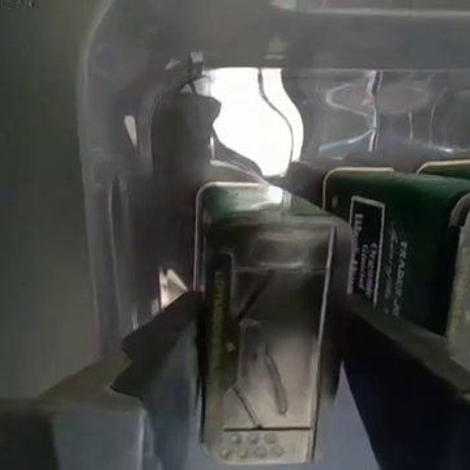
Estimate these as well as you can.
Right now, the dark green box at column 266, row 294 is 2.0 centimeters from the gripper tips.
